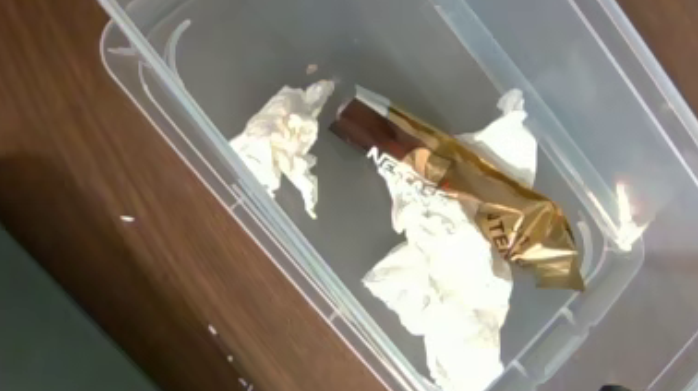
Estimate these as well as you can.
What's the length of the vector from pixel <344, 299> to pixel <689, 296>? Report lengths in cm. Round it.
20
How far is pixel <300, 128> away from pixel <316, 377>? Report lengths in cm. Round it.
15
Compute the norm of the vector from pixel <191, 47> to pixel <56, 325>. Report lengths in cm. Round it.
17
